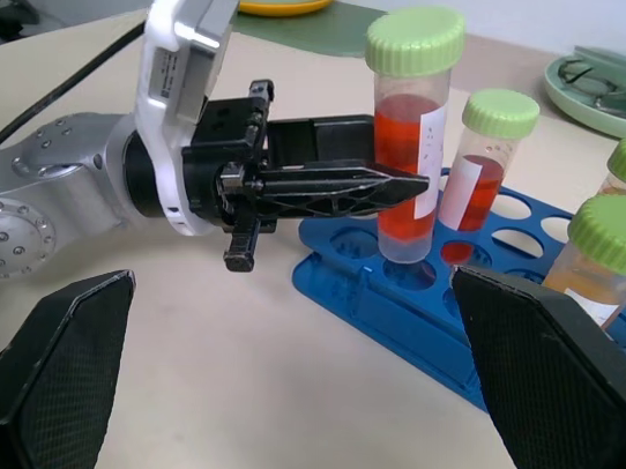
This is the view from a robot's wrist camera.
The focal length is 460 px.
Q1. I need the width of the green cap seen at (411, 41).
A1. 3.2 cm

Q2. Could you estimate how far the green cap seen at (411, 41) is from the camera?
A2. 15.0 cm

